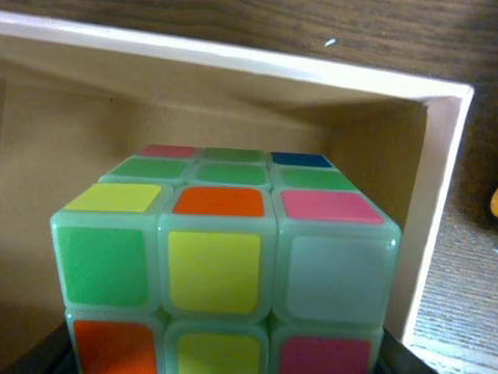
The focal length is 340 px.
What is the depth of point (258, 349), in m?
0.062
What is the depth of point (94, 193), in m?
0.065
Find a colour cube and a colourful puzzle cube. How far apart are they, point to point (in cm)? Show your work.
Colour cube: at (228, 242), depth ~ 5.5 cm
Colourful puzzle cube: at (211, 347), depth ~ 6.3 cm
Gap in the image plane ~ 2.1 cm
Depth gap = 6.3 - 5.5 = 0.8 cm
Distance = sqrt(gap in the image plane**2 + depth gap**2) = sqrt(2.1**2 + 0.8**2) = 2.2 cm
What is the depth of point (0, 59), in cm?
12.3
